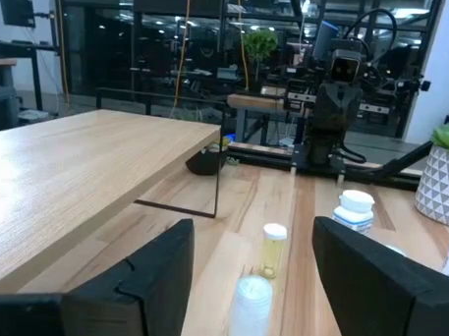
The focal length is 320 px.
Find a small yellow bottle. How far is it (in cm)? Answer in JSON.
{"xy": [274, 242], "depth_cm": 35.7}
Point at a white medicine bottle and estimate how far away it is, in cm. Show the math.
Pixel: (353, 213)
Edge pixels: (340, 204), (372, 216)
Apparent size = sqrt((372 - 340)^2 + (216 - 204)^2) = 34 px
Real size: about 4.6 cm
Distance = focal length * real size / apparent size = 320 * 4.6 / 34 = 43.3 cm
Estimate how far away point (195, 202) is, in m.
0.557
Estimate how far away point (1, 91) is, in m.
3.435
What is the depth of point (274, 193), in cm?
62.7
